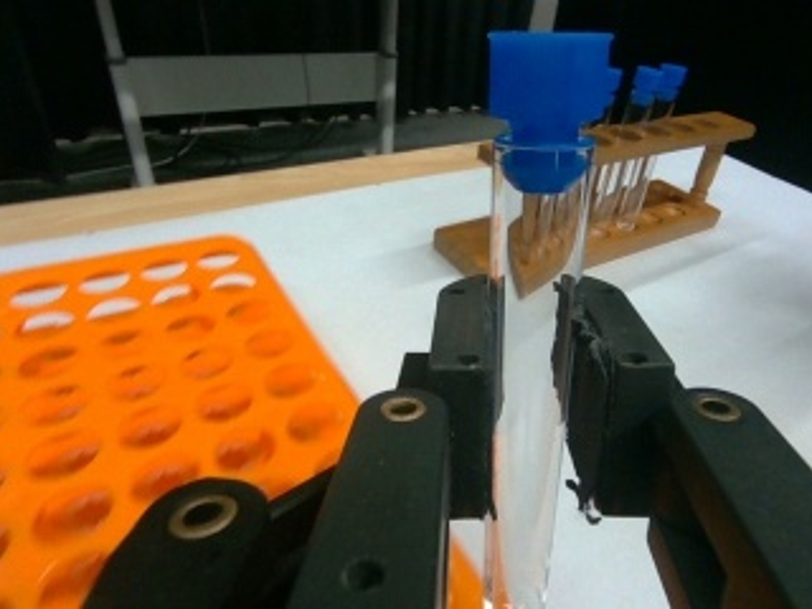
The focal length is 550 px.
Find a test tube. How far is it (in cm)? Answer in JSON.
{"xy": [544, 153], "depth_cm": 6.5}
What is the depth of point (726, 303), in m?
0.366
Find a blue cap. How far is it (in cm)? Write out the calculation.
Pixel: (546, 64)
Edge pixels: (549, 34), (549, 191)
Apparent size = 191 - 34 = 157 px
Real size: about 1.7 cm
Distance from the camera = focal length * real size / apparent size = 550 * 1.7 / 157 = 6.0 cm
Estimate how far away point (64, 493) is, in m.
0.151
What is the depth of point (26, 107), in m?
1.274
